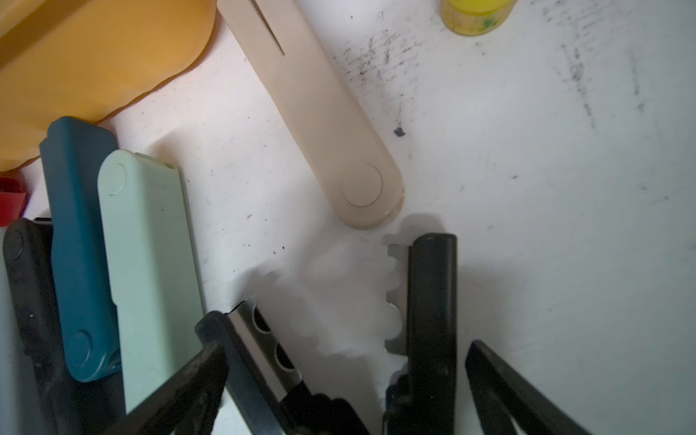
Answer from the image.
How far away from the viewer does the surface at (x=484, y=144) sit (centimeters)?
Around 11.2 centimeters.
whats closer to the camera the surface at (x=618, y=289) or the surface at (x=250, y=113)
The surface at (x=618, y=289) is nearer the lens.
Compared with the surface at (x=147, y=123), is the surface at (x=469, y=75) closer to the camera? True or false?
True.
In the actual world, the surface at (x=323, y=299) is how far from the surface at (x=147, y=123) (centimeters)?
Approximately 15.9 centimeters.
What depth does the camera see the surface at (x=323, y=299) at (centimeters)?
Maybe 12.4 centimeters.
